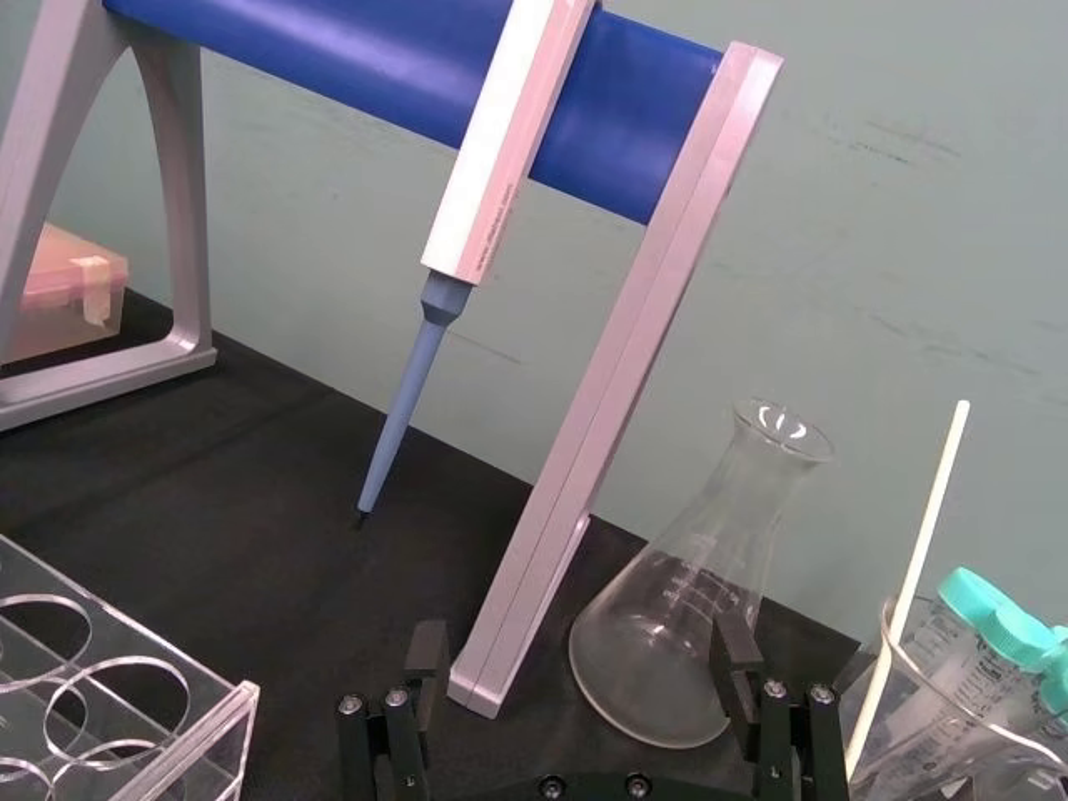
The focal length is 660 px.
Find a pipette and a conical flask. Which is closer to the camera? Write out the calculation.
Pipette: at (543, 29), depth ≈ 21.8 cm
Conical flask: at (643, 634), depth ≈ 27.5 cm
Comparison: 21.8 < 27.5
Closer: pipette
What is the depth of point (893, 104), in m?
0.52
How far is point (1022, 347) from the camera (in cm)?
54.3
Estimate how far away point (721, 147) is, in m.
0.23
